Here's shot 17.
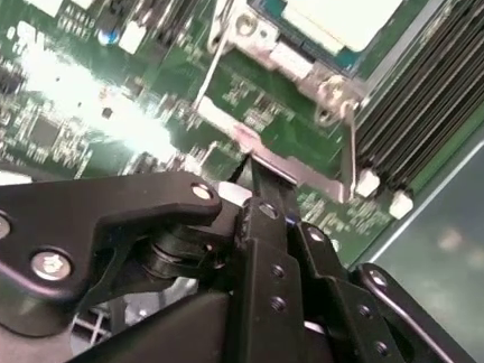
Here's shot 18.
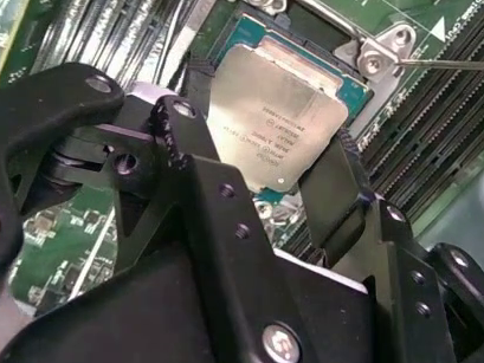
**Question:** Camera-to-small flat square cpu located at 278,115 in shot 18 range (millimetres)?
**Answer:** 146 millimetres.

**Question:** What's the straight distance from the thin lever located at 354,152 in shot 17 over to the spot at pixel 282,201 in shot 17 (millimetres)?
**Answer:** 68 millimetres.

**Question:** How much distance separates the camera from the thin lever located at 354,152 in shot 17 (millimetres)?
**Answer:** 203 millimetres.

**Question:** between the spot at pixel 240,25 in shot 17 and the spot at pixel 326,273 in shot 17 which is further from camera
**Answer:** The spot at pixel 240,25 in shot 17.

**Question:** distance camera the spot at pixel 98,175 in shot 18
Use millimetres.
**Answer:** 105 millimetres.

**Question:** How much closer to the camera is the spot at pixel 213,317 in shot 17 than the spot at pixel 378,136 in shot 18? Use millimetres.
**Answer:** 96 millimetres.

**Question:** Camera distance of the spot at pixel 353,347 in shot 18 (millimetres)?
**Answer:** 82 millimetres.

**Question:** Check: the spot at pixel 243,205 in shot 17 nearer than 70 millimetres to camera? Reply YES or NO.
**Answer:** NO.

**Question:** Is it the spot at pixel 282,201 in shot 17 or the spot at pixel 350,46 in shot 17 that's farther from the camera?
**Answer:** The spot at pixel 350,46 in shot 17.

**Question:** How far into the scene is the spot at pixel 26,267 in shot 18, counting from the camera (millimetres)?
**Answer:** 215 millimetres.

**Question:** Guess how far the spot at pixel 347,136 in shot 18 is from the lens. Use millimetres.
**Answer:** 153 millimetres.

